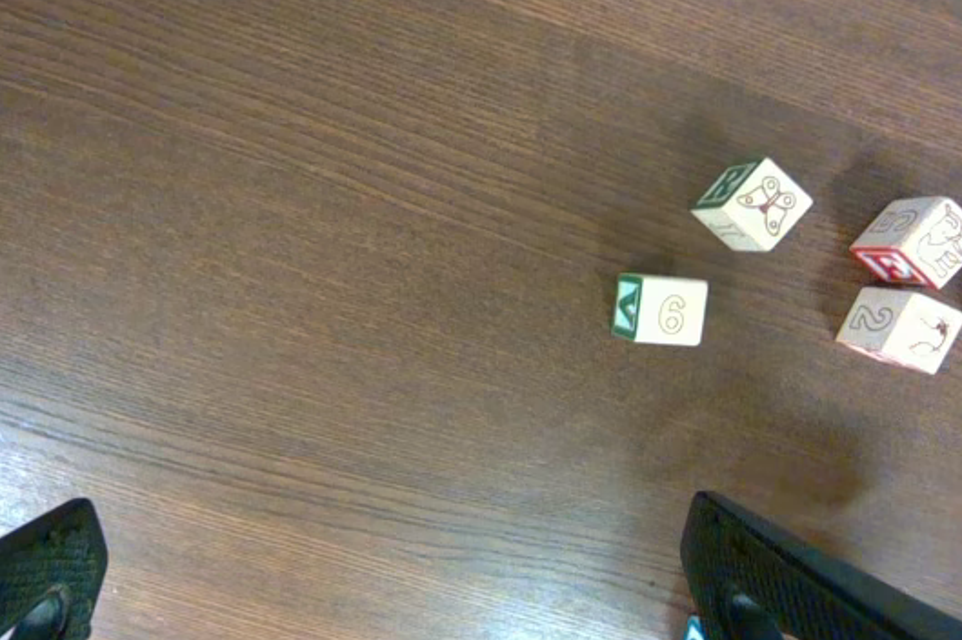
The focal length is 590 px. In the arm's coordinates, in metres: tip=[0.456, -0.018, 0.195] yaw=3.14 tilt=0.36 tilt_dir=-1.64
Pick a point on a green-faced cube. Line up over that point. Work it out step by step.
Green-faced cube: at (750, 208)
Where the gripper would land: (386, 348)
Gap right in the image ≈ 0.161 m
Gap up in the image ≈ 0.068 m
Image right, in the arm's axes = (cos(yaw), sin(yaw)) = (cos(3.14), sin(3.14)) = (-1.000, 0.002)
Image up, in the arm's axes = (-sin(yaw), cos(yaw)) = (-0.002, -1.000)
Move = gap right × image right + gap up × image up = 0.161 × (-1.000, 0.002) + 0.068 × (-0.002, -1.000) = (-0.161, -0.068) m
Goal = tip + move = (0.456, -0.018) + (-0.161, -0.068) = (0.295, -0.086) m
Distance to move = √((-0.161)² + (-0.068)²) = 0.175 m
Lined up before moving (within 0.02 m)? 0.175 ≥ 0.02, so no
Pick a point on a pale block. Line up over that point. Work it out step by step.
Pale block: at (899, 328)
Where the gripper would land: (386, 348)
Gap right in the image ≈ 0.238 m
Gap up in the image ≈ 0.014 m
Image right, in the arm's axes = (cos(yaw), sin(yaw)) = (cos(3.14), sin(3.14)) = (-1.000, 0.002)
Image up, in the arm's axes = (-sin(yaw), cos(yaw)) = (-0.002, -1.000)
Move = gap right × image right + gap up × image up = 0.238 × (-1.000, 0.002) + 0.014 × (-0.002, -1.000) = (-0.238, -0.014) m
Goal = tip + move = (0.456, -0.018) + (-0.238, -0.014) = (0.218, -0.032) m
Distance to move = √((-0.238)² + (-0.014)²) = 0.238 m
Lined up before moving (within 0.02 m)? 0.238 ≥ 0.02, so no
